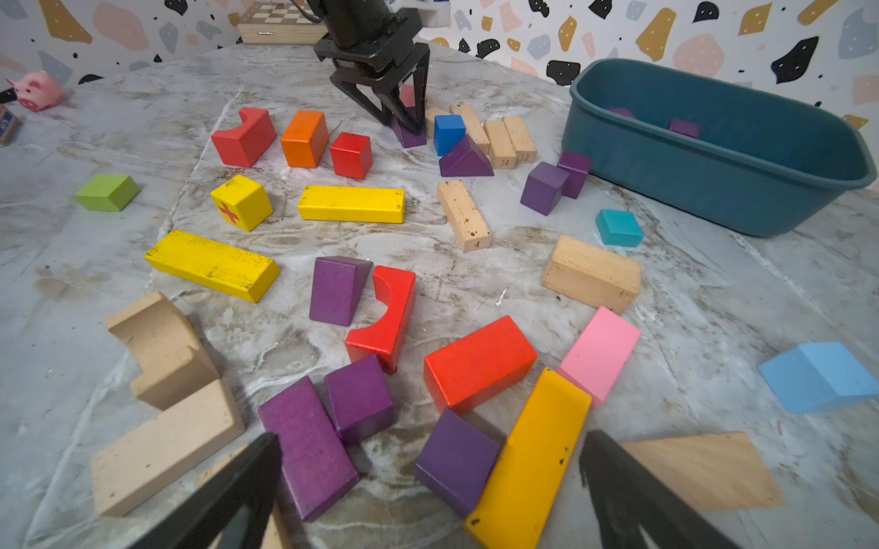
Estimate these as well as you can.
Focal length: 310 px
If I'm facing the camera, should I look to my right or left of the purple bar at pixel (310, 447) to find the orange-yellow bar at pixel (532, 456)?
Answer:
Left
If the teal storage bin at pixel (713, 181) were pushed sideways toward the image's nearest edge, would it go left or right?
Answer:
Right
If the items were listed from top to bottom as they appear in the image, would the purple brick at pixel (408, 136) come after the orange-yellow bar at pixel (532, 456)?
Answer:
No
